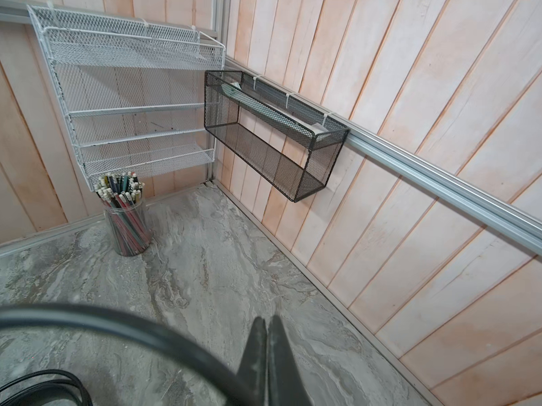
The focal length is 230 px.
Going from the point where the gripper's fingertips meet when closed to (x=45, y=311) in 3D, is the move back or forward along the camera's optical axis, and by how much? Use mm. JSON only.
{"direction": "back", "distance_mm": 48}

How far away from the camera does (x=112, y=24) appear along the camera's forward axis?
44.2 centimetres

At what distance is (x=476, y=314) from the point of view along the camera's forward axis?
41.8 centimetres

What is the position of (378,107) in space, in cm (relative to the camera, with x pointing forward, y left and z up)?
(43.0, -20.2, 16.9)

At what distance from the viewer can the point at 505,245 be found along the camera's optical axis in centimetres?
36.5

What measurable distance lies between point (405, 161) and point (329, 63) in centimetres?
24.6

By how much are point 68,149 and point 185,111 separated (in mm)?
304

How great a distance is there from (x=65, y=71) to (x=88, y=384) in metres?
0.552

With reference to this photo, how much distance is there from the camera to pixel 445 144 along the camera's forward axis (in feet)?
1.243

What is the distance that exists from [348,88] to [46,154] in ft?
2.281

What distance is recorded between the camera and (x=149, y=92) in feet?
1.910

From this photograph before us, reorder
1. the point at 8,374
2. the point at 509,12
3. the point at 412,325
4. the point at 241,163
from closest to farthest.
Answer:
1. the point at 509,12
2. the point at 8,374
3. the point at 412,325
4. the point at 241,163

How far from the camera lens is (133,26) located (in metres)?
0.467

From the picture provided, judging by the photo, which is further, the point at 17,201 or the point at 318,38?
the point at 17,201

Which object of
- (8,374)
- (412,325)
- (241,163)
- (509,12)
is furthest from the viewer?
(241,163)

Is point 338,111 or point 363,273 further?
point 363,273

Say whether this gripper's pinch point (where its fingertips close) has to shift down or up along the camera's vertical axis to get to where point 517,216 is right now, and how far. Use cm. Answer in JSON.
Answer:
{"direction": "up", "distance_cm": 3.3}

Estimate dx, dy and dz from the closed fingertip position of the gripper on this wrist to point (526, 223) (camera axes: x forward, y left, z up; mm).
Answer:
(210, -335, 24)

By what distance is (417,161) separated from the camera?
378mm

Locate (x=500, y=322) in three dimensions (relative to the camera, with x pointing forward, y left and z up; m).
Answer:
(0.398, -0.386, -0.187)

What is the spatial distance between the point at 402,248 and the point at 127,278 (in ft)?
1.985

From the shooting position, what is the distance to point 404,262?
481 mm

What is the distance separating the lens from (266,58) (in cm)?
56.8

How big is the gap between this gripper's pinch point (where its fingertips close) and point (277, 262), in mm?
560

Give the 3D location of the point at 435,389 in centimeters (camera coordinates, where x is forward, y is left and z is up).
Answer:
(50.6, -35.4, -37.6)

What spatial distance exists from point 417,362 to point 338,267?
0.792ft

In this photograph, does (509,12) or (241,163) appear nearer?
(509,12)
